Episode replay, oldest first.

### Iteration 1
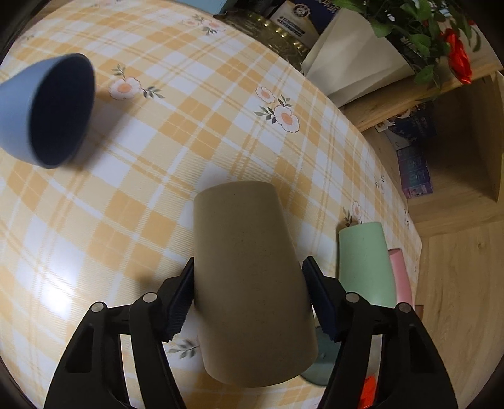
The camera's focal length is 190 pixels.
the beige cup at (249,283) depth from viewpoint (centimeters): 8.2
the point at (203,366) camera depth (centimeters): 11.0
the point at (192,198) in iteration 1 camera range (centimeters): 13.6

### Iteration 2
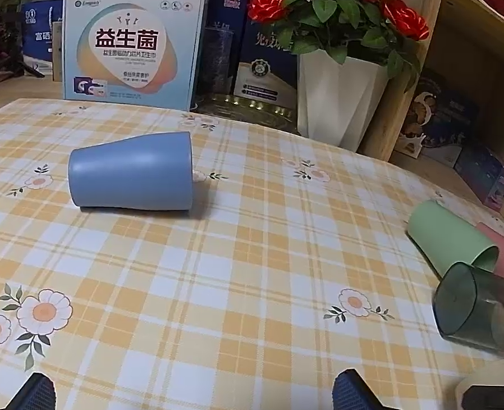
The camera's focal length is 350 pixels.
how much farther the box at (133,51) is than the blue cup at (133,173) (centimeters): 31.7
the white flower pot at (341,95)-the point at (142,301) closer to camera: point at (142,301)

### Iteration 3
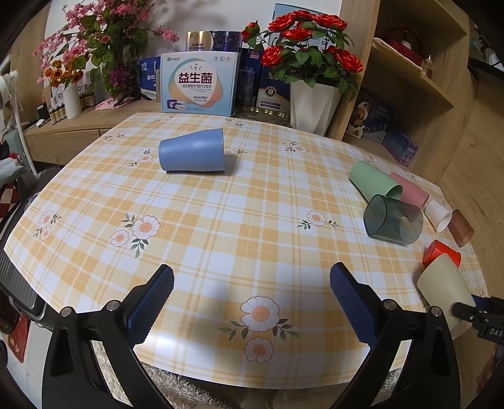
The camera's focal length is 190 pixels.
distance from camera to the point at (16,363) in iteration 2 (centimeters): 15.3
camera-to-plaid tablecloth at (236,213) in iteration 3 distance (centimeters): 26.4
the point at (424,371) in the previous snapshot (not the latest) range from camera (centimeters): 22.9
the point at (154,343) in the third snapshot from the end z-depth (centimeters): 4.8
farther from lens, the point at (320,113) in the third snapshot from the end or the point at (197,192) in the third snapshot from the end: point at (320,113) in the third snapshot from the end
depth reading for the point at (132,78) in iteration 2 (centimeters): 61.7
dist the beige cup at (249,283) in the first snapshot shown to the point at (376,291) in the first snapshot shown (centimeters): 14.6
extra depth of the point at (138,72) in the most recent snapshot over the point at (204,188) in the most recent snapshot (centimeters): 35.1
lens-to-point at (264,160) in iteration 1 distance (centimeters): 17.7
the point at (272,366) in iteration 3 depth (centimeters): 13.4
